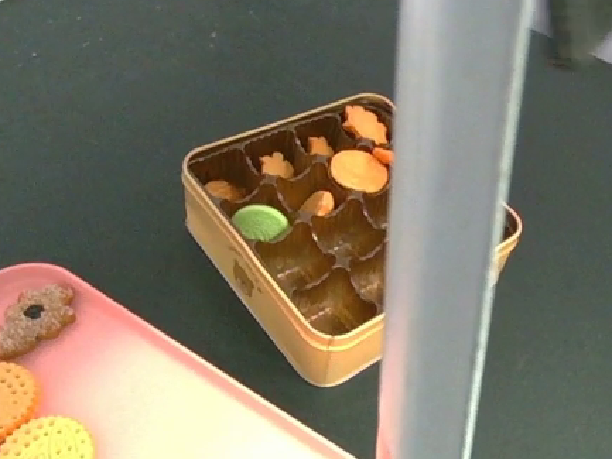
Q1. Relative to the camera, is the surface at (218, 61) farther off than the surface at (235, 187)?
A) No
B) Yes
A1. B) Yes

Q2. Which is nearer in depth, the surface at (245, 455) or the surface at (592, 204)?
A) the surface at (245, 455)
B) the surface at (592, 204)
A2. A) the surface at (245, 455)

Q3. Based on this photo, what's the distance between the surface at (7, 315) and the surface at (592, 204)?
A) 91.9cm
B) 45.9cm
A3. B) 45.9cm

Q4. distance camera the surface at (201, 455)
A) 35.1cm
B) 21.9cm
C) 13.7cm
A4. A) 35.1cm

